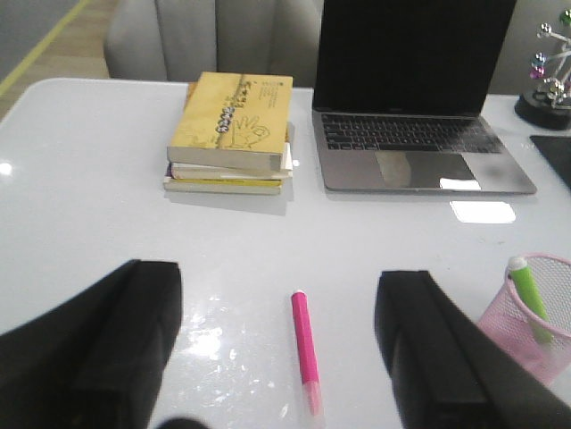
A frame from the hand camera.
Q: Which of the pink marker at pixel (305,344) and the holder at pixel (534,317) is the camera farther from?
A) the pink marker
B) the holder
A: A)
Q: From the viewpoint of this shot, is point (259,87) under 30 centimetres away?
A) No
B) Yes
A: A)
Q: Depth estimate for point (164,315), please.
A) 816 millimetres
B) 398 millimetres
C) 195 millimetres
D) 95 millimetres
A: D)
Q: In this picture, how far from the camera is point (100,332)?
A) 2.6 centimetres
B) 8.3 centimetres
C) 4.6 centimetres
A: B)
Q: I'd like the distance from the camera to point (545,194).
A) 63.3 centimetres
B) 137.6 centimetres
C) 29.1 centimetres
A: A)
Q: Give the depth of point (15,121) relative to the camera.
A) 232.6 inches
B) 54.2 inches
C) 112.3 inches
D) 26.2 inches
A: D)
